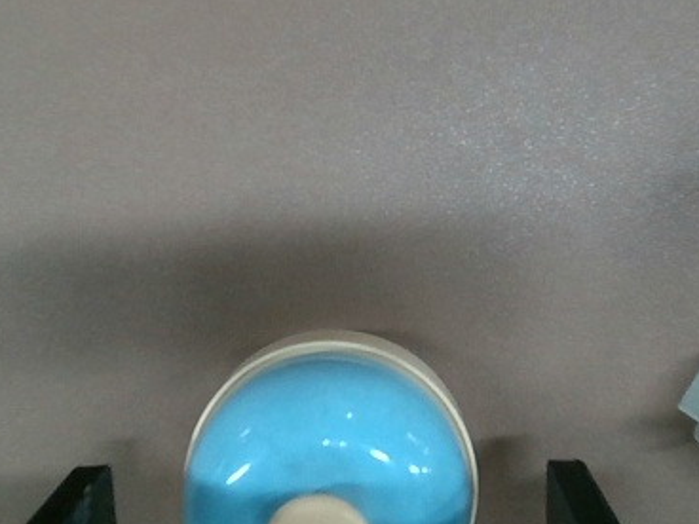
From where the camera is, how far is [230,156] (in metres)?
0.168

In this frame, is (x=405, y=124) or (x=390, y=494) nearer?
(x=390, y=494)

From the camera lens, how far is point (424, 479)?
0.458 ft

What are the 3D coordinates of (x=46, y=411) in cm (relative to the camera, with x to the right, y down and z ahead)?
(-7.0, 3.4, 17.4)

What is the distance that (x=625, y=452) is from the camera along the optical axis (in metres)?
0.169

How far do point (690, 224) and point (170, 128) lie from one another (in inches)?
4.77

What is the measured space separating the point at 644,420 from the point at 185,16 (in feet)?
0.461

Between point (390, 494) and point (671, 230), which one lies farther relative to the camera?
point (671, 230)

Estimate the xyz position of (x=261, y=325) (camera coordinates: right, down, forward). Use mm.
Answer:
(-20, 14, 171)

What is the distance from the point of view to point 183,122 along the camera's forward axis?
0.168 metres

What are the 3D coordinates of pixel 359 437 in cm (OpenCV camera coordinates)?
(0.2, 3.2, 13.8)

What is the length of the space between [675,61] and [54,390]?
0.161 m

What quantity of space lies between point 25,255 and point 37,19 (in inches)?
2.14

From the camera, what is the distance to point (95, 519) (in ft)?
0.479

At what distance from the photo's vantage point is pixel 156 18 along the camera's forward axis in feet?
0.548

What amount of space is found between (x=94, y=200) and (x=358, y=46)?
0.070 m

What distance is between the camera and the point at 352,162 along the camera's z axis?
0.167m

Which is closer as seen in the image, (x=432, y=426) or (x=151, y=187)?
(x=432, y=426)

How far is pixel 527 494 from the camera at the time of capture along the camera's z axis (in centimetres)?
17.1

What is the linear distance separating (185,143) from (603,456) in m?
0.120

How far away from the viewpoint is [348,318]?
0.558 feet
